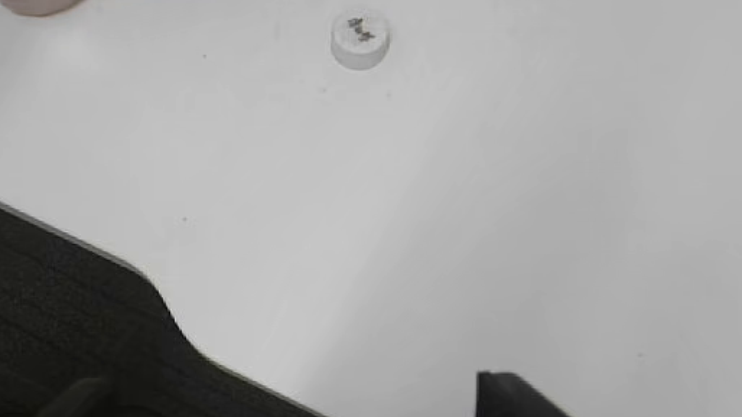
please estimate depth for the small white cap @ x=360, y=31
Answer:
0.365 m
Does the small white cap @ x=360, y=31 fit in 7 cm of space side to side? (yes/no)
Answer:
yes
